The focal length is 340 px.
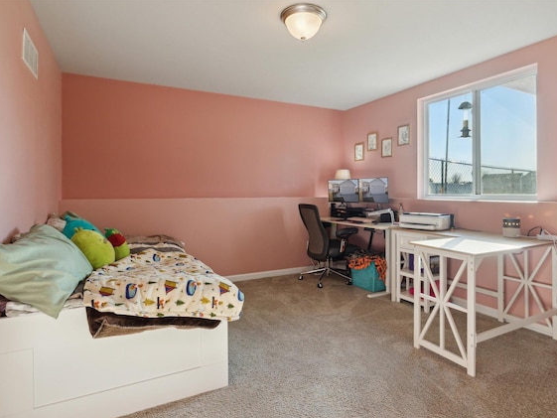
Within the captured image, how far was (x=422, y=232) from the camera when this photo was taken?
3.22 metres

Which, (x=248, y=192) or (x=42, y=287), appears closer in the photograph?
(x=42, y=287)

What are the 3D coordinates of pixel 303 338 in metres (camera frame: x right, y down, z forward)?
(0.20, 1.02, 2.67)

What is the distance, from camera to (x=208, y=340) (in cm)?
197

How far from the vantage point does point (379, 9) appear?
93.2 inches

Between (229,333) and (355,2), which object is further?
(229,333)

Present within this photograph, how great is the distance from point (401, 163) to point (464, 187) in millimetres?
818

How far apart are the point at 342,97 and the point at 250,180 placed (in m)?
1.66

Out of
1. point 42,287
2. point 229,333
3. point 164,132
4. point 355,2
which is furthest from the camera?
point 164,132

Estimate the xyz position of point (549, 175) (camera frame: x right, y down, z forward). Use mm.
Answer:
(2249, -280, 2772)

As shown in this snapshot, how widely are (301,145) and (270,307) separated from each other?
253 cm

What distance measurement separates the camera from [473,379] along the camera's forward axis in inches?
80.0

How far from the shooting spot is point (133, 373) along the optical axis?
1805 millimetres

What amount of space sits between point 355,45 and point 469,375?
8.68ft

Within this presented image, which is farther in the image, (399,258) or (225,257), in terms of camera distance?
(225,257)

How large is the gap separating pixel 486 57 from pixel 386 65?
89 cm

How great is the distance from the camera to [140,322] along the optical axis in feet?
5.85

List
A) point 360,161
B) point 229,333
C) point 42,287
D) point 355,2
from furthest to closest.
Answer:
point 360,161
point 229,333
point 355,2
point 42,287

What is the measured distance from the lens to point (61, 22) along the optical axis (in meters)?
2.59

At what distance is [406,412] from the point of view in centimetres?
175

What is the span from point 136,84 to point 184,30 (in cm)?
158

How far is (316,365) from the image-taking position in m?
2.24

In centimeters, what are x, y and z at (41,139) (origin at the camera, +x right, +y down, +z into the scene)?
(-187, -55, 271)
